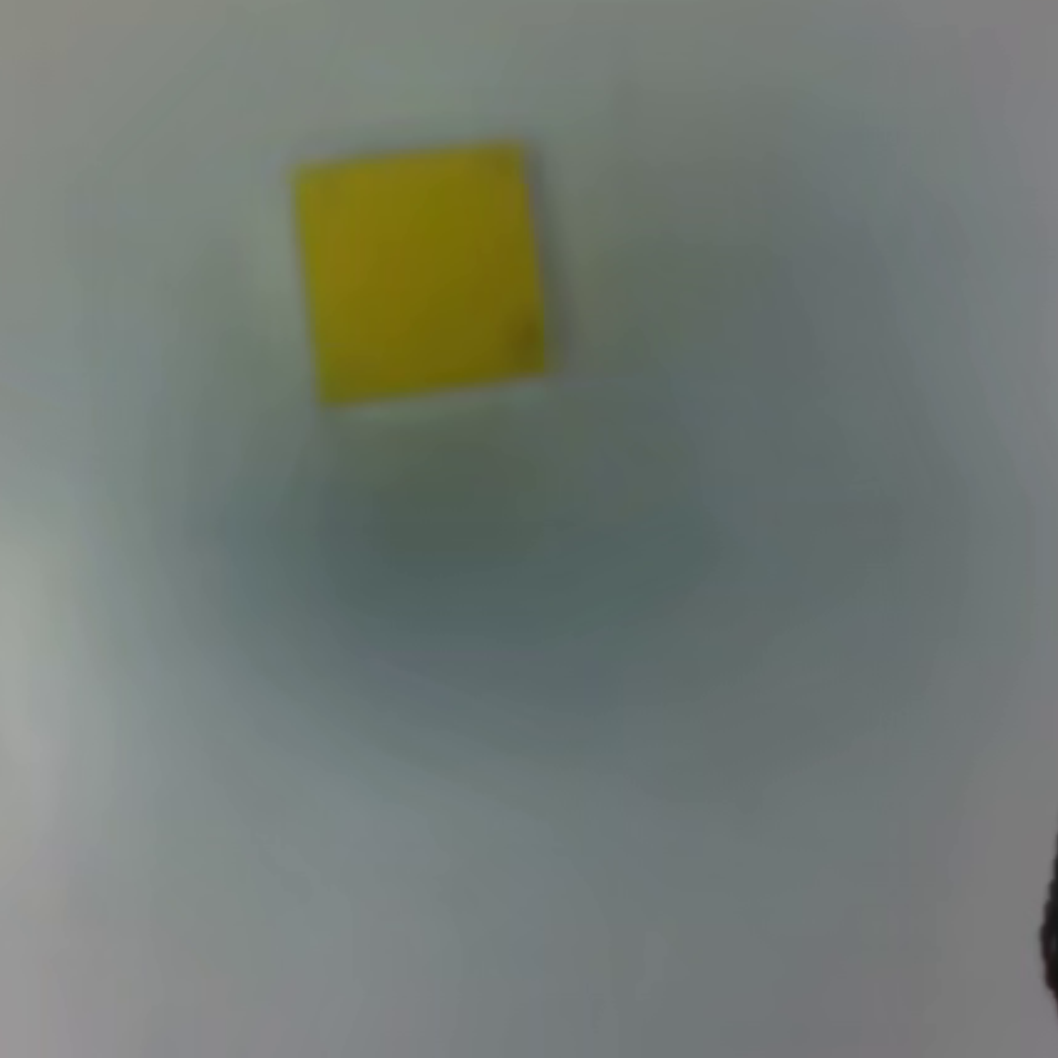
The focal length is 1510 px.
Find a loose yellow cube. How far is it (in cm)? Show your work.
Position in the image: (418, 271)
Endpoints: (407, 152), (436, 391)
Span in the image = √((436 − 407)² + (391 − 152)²) = 241 px
Actual span ≈ 4.3 cm
Depth = focal length × actual span ÷ span in the image = 1510 × 4.3 ÷ 241 = 26.9 cm
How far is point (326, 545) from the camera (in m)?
0.298
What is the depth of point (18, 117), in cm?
29.7
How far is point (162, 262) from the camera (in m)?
0.298
